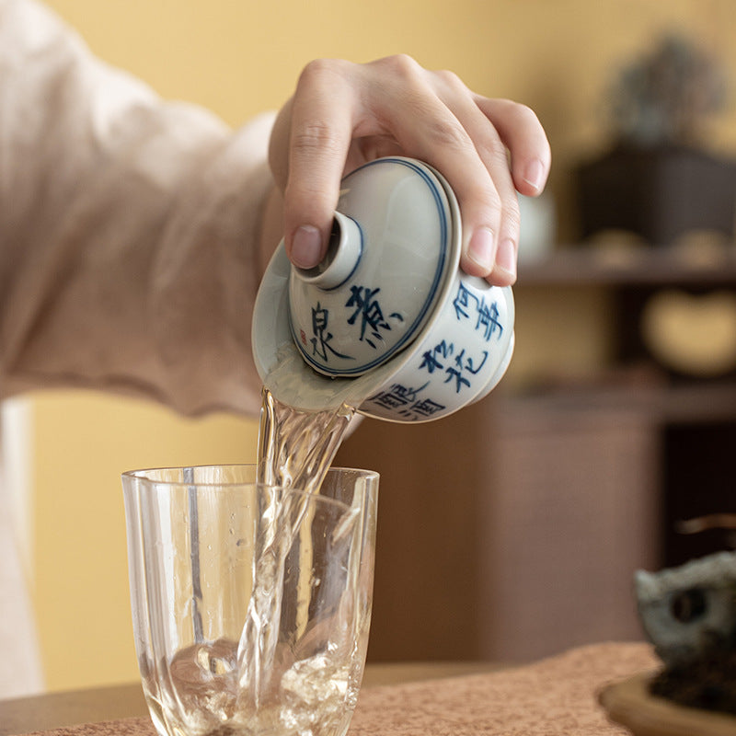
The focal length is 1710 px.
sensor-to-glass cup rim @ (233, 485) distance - 0.565 m.
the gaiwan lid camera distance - 0.602 m.
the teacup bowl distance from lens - 0.601 m.
